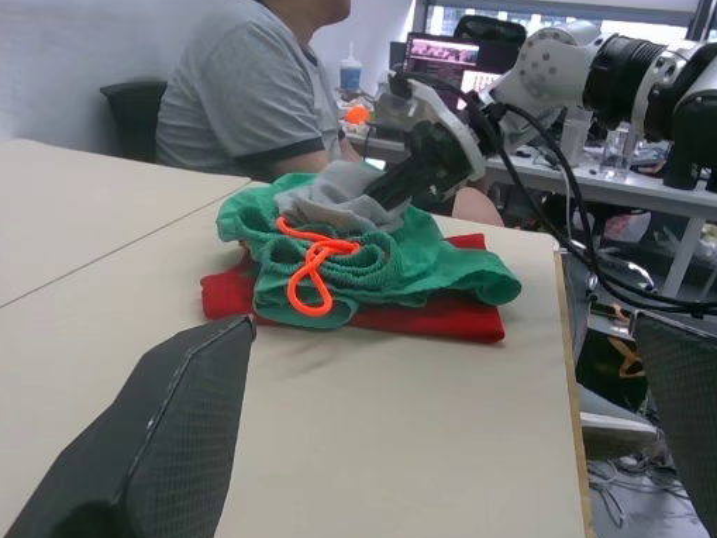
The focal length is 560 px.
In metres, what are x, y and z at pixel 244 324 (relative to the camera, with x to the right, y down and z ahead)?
(-0.020, 0.010, 0.098)

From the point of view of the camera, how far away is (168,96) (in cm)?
90.7

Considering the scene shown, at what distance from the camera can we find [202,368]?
0.078 m

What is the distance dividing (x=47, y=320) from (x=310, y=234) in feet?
0.611

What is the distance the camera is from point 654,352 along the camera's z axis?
9.3 cm

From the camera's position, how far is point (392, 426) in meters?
0.299

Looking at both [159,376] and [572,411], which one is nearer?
[159,376]

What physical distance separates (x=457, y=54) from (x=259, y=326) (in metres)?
1.150

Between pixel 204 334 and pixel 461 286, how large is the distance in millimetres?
341

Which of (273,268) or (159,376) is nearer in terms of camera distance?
(159,376)

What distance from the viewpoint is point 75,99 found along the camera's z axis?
927mm

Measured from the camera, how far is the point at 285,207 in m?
0.438

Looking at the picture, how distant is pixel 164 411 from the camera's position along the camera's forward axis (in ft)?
0.214

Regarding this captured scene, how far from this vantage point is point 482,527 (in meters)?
0.240

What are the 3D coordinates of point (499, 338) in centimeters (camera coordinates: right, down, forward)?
(10.0, 5.0, 39.4)

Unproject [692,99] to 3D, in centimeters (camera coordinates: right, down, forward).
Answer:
(21.6, -11.0, 35.2)

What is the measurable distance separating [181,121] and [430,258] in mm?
623

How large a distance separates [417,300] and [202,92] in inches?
24.20

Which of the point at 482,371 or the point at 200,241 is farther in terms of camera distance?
the point at 200,241

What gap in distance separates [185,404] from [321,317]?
0.315 metres

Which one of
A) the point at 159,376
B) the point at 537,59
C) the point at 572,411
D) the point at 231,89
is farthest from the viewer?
the point at 231,89

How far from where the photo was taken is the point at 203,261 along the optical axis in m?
0.493

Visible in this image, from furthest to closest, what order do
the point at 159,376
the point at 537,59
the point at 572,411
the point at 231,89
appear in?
the point at 231,89, the point at 537,59, the point at 572,411, the point at 159,376
